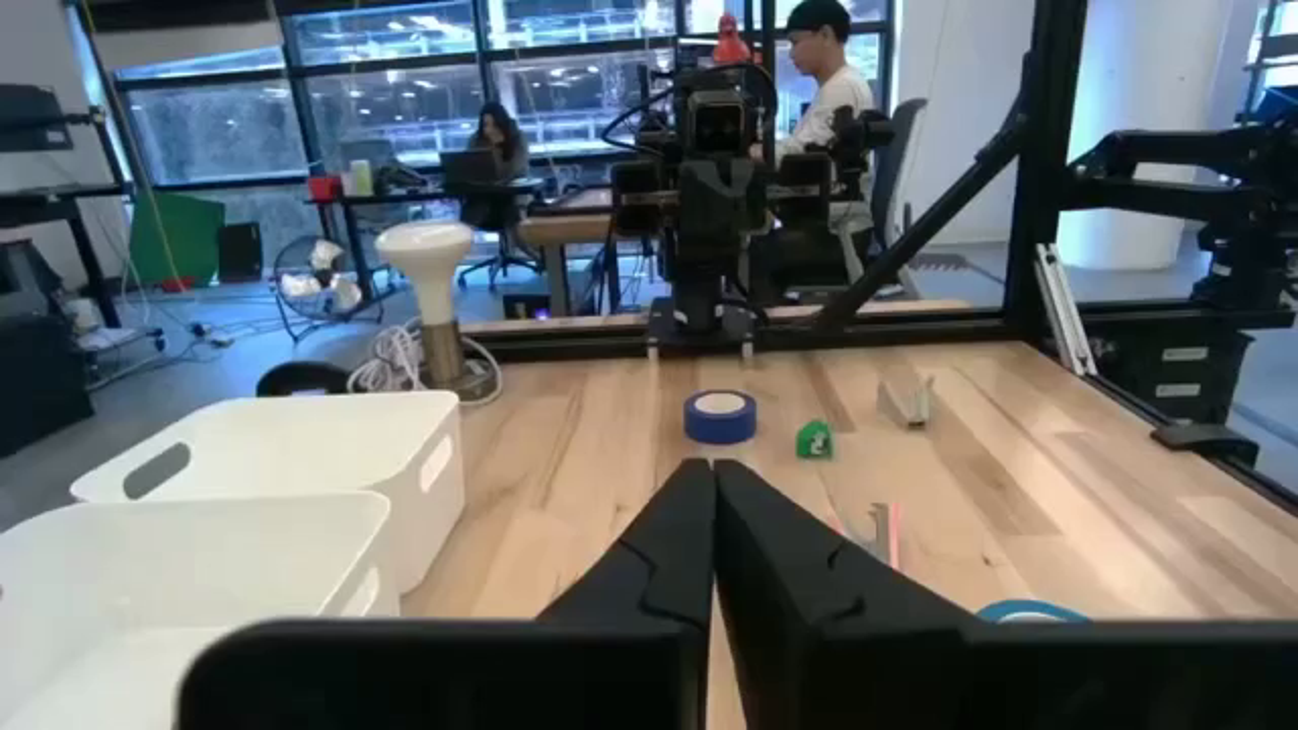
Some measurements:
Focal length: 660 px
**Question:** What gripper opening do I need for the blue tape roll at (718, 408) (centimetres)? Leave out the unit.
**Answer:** 5.9

